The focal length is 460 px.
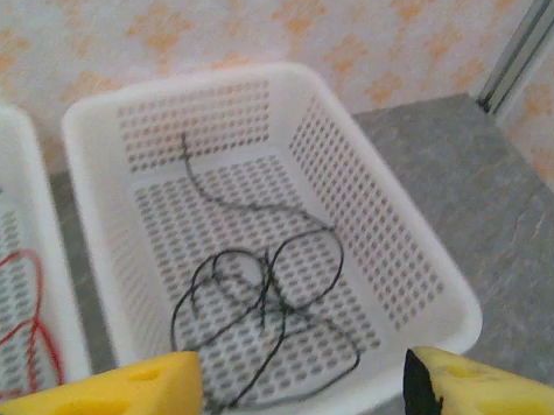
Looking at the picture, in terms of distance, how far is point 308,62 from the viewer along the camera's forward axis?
0.53m

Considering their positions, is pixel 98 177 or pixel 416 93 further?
pixel 416 93

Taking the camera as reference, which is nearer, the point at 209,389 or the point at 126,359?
the point at 126,359

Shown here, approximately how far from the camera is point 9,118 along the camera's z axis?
1.364ft

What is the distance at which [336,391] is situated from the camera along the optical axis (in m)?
0.35

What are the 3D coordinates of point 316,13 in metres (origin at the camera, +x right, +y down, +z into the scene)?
(0.042, -0.204, 0.477)

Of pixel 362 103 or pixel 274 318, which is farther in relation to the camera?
pixel 362 103

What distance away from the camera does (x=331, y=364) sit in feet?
1.37

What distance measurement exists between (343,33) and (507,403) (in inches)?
19.61

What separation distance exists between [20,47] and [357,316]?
0.39 m

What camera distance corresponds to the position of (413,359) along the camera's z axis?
8.5cm

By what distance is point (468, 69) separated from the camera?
25.33 inches

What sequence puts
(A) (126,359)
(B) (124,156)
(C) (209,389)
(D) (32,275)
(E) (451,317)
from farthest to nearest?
(B) (124,156) > (D) (32,275) > (C) (209,389) > (E) (451,317) > (A) (126,359)

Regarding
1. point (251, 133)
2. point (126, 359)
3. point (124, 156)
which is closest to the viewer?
point (126, 359)

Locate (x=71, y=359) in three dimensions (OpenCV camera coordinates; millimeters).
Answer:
(-134, 99, 302)

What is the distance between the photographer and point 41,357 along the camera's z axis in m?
0.39

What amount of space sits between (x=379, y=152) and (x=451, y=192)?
0.10m

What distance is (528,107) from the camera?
658mm

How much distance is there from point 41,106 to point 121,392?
443 millimetres

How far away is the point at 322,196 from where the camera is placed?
1.658ft

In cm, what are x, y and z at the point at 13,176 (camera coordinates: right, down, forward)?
(-25.9, -3.0, 45.6)

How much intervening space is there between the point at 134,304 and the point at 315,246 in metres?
0.20

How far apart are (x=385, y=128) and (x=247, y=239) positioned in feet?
0.86
